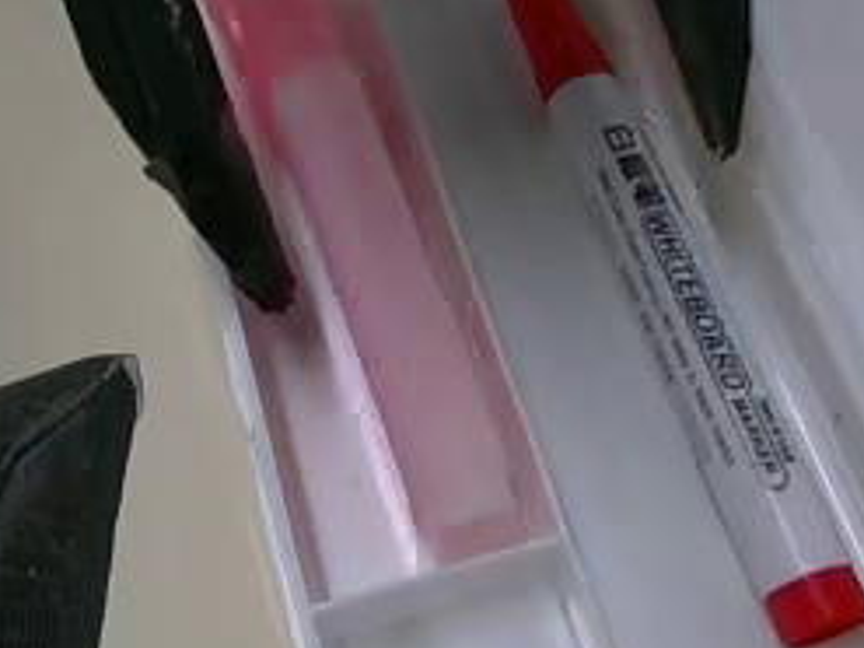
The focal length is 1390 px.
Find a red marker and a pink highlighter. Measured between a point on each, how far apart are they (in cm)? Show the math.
Red marker: at (778, 516), depth: about 20.1 cm
Pink highlighter: at (271, 8), depth: about 24.7 cm
Gap in the image plane: about 11.3 cm
Depth gap = 24.7 - 20.1 = 4.6 cm
Total distance = sqrt(gap in the image plane^2 + depth gap^2) = sqrt(11.3^2 + 4.6^2) = 12.2 cm
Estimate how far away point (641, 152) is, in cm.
23.0
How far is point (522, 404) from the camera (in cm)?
22.0
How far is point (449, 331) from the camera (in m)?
0.225
